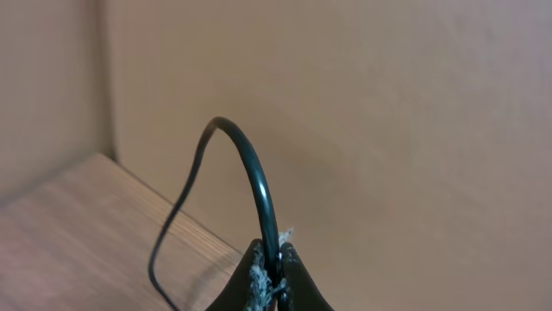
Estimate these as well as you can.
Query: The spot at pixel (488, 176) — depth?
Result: 27.2 cm
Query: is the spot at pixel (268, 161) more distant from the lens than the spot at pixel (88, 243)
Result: no
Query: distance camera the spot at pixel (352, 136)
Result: 31.7 cm
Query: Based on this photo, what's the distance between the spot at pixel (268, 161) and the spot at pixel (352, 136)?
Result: 12.8 cm
